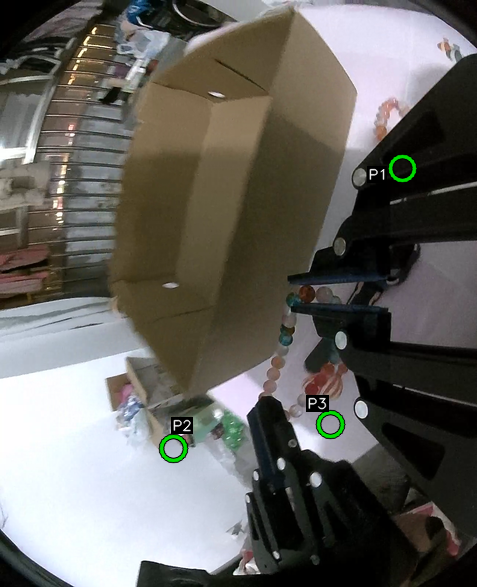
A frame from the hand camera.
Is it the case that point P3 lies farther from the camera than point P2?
No.
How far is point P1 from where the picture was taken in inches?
1.8 inches.
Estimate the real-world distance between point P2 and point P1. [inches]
65.0 inches.
